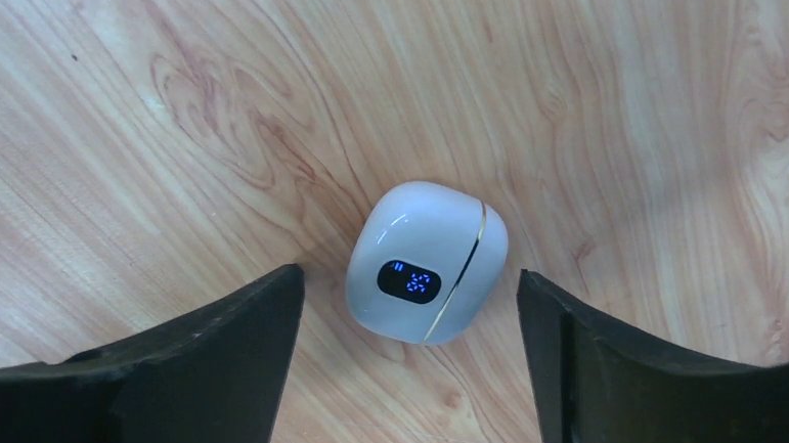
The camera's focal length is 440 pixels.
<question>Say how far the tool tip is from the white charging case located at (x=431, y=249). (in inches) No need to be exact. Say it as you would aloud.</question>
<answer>One inch</answer>
